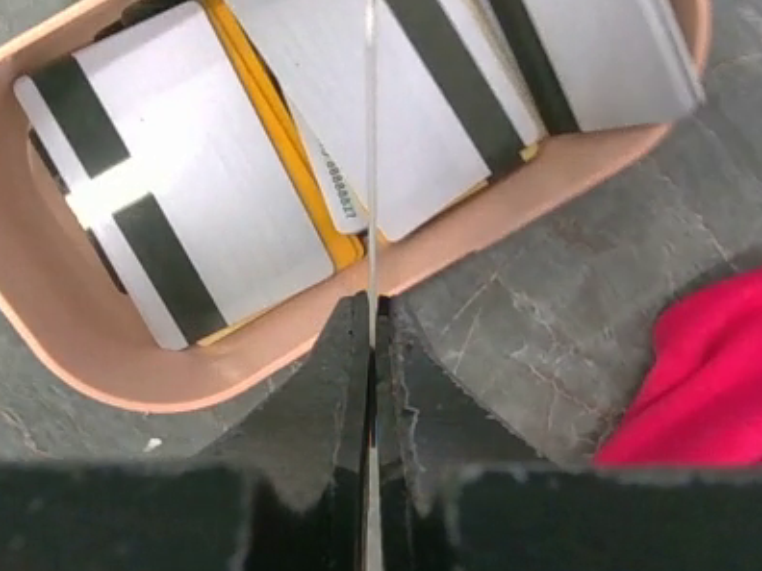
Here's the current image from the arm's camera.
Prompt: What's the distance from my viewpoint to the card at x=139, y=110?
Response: About 22.2 cm

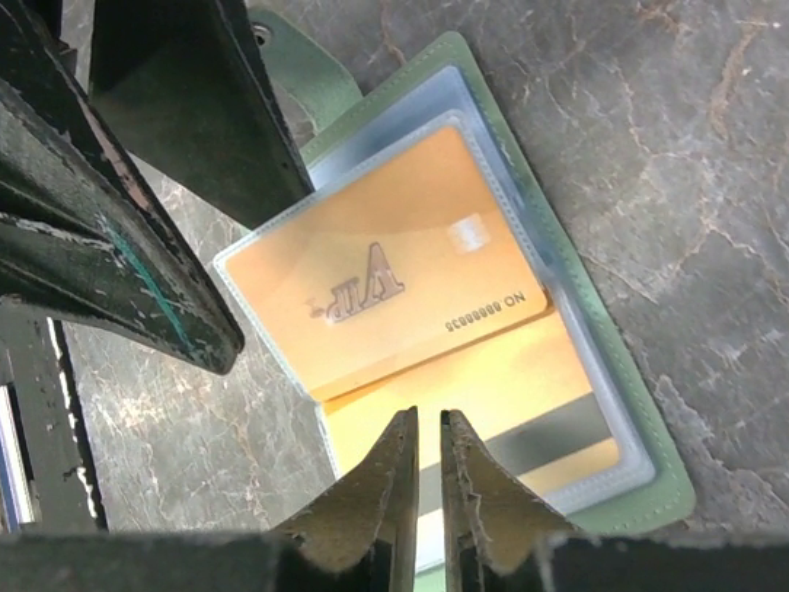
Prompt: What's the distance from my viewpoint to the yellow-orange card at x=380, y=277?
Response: About 17.7 cm

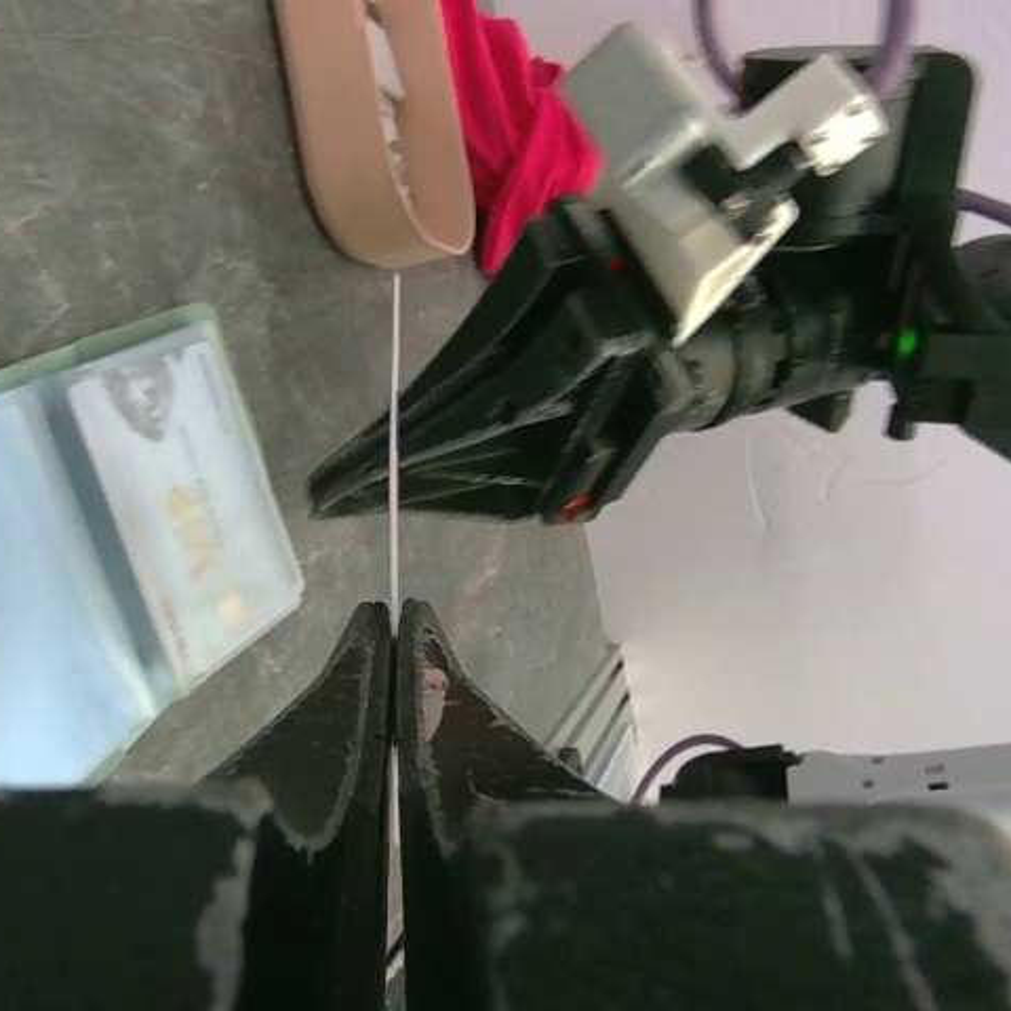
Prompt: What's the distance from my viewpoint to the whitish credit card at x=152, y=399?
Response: About 25.2 cm

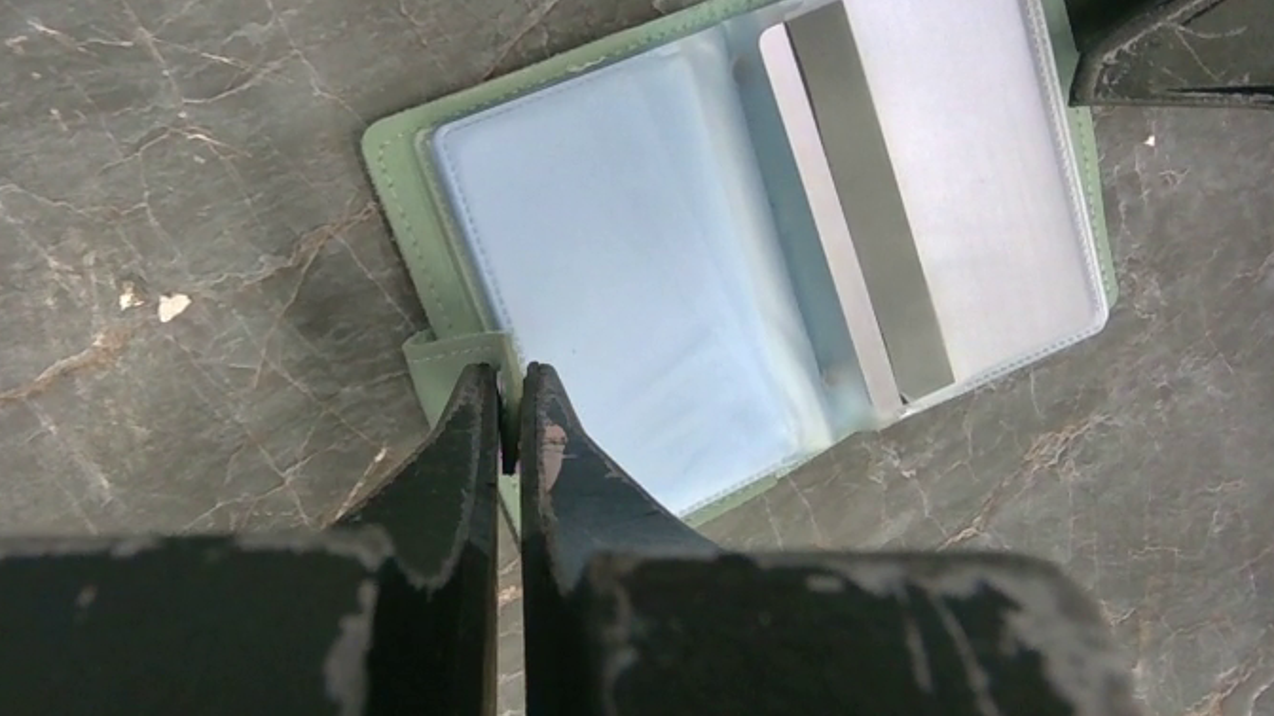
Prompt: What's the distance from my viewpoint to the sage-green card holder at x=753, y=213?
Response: About 17.1 cm

